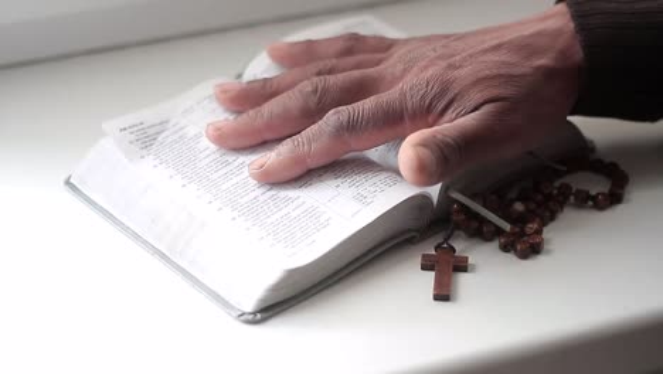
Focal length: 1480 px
The crucifix pendant at <444, 269> — how wide is it in reality? Reply in plain English.
The span of the crucifix pendant at <444, 269> from edge to edge is 2.1cm.

